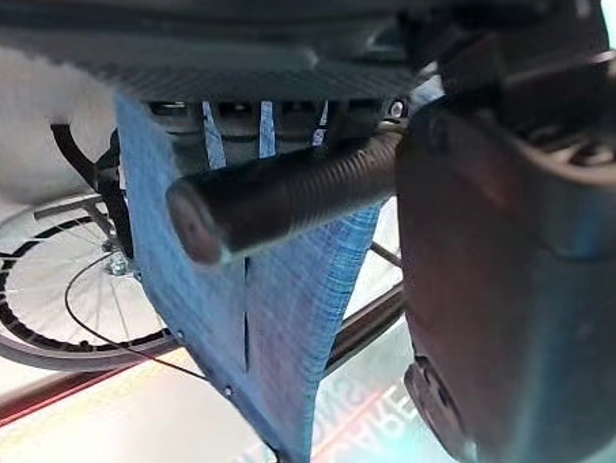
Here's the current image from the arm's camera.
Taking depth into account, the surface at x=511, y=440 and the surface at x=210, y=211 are 7.0 cm apart.
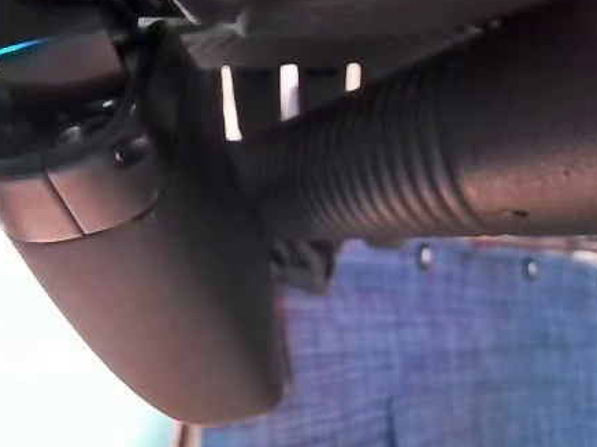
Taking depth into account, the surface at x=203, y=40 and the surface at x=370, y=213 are 5.5 cm apart.
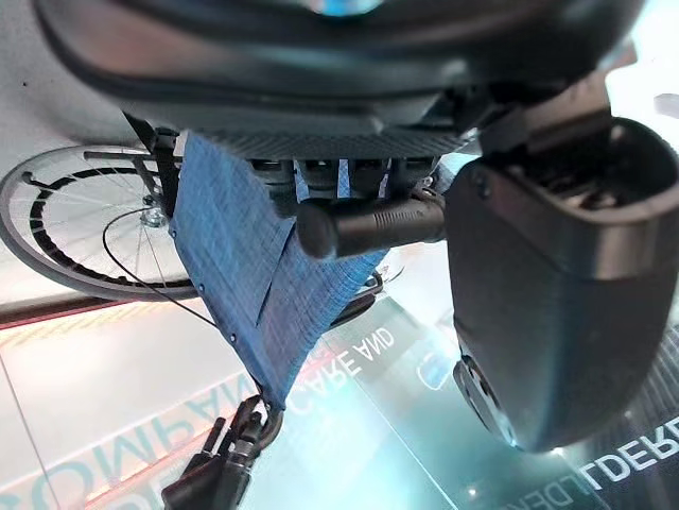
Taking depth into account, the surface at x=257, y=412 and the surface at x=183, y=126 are 46.2 cm apart.
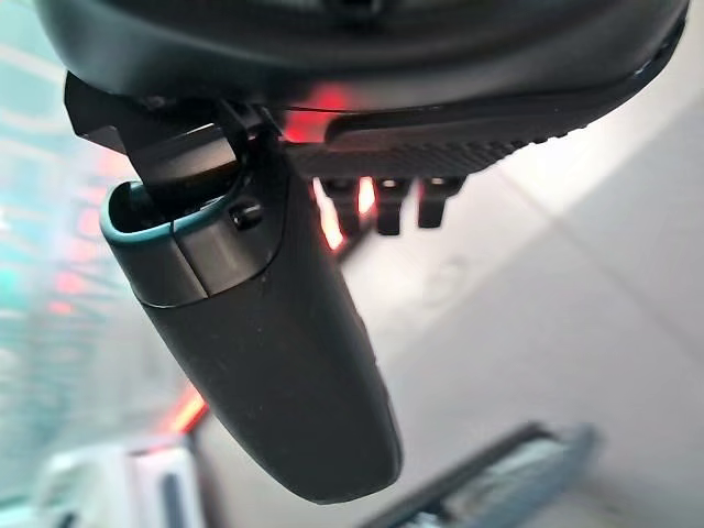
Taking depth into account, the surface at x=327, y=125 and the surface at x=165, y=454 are 138.5 cm apart.
